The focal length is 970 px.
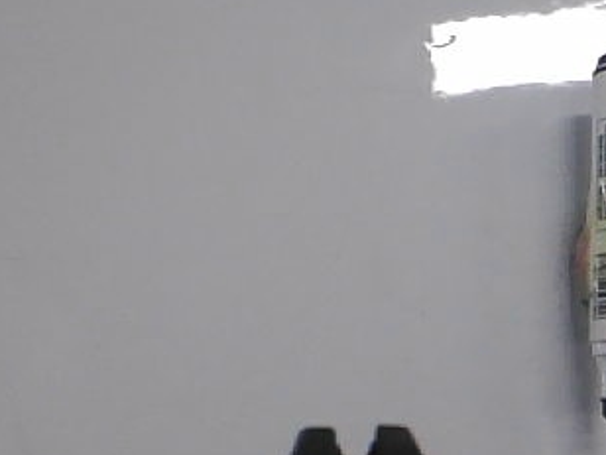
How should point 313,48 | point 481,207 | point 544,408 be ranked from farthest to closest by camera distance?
point 313,48 > point 481,207 > point 544,408

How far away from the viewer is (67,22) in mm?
402

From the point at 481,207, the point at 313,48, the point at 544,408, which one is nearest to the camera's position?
the point at 544,408

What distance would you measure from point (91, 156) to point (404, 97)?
12.4 centimetres

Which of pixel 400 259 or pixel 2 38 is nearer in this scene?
pixel 400 259

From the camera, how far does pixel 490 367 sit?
0.34 metres

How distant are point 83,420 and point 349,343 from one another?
0.10 metres

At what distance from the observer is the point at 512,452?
33.3 centimetres

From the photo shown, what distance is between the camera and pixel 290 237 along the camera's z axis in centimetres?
36.5

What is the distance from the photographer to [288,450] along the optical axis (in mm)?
338

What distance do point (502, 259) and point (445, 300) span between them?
0.089 ft

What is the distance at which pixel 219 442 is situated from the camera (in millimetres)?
340

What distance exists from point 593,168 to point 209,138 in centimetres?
14.6

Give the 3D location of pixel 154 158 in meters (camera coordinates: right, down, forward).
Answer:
(-0.057, -0.027, 0.379)

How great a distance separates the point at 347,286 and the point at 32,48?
6.38 inches

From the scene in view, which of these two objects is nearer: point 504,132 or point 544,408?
point 544,408

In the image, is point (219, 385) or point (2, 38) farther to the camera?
point (2, 38)

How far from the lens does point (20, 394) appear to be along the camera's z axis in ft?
1.15

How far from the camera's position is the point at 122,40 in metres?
0.40

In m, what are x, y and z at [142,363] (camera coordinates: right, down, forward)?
(-0.057, 0.049, 0.351)

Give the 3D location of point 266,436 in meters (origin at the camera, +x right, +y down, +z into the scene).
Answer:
(-0.013, 0.073, 0.340)

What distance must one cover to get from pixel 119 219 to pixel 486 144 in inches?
5.68

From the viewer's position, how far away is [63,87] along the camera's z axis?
392mm
